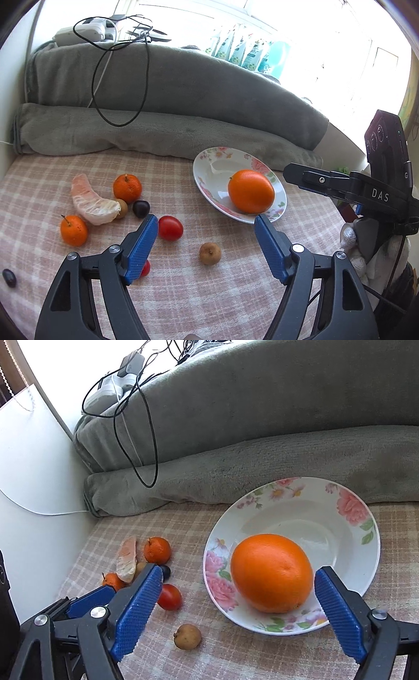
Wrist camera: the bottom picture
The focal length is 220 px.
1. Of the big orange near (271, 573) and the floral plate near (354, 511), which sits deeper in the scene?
floral plate
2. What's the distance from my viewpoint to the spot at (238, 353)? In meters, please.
0.200
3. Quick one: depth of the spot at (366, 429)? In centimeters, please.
18.6
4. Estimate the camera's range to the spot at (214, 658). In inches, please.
7.4
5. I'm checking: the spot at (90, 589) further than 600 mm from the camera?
No
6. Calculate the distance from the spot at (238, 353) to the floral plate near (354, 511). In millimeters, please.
212
